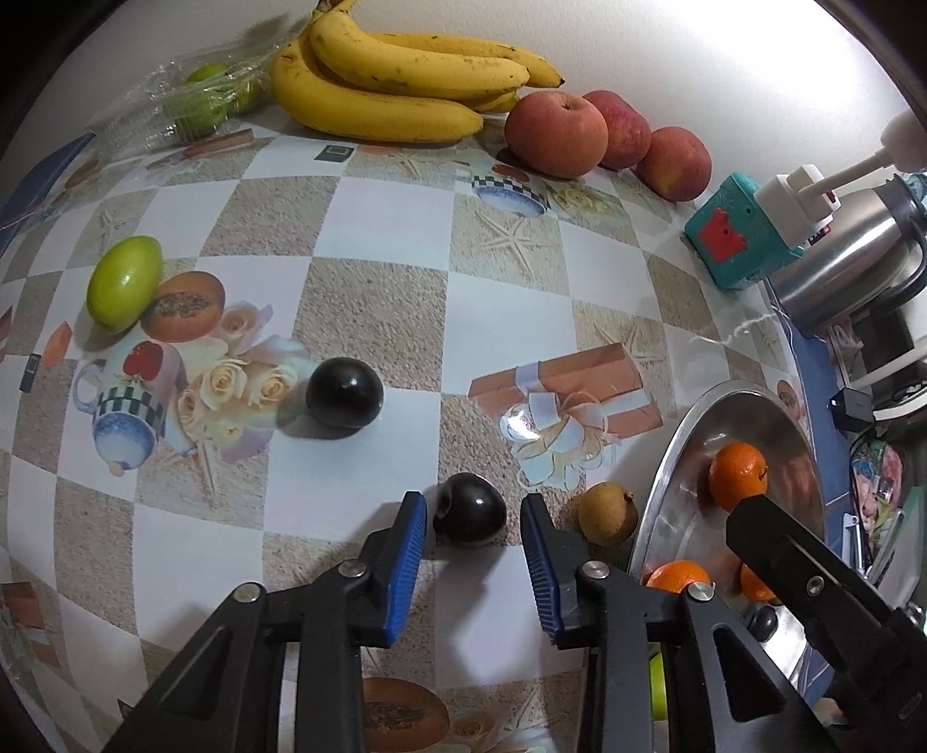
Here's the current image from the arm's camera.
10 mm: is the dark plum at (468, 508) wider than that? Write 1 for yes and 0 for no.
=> 1
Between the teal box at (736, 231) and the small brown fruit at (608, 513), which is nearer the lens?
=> The small brown fruit
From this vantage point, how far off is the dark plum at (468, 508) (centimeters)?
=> ~11.5 cm
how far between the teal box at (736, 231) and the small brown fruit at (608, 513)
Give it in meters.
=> ~0.252 m
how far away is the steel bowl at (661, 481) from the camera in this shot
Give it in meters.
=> ~0.124 m
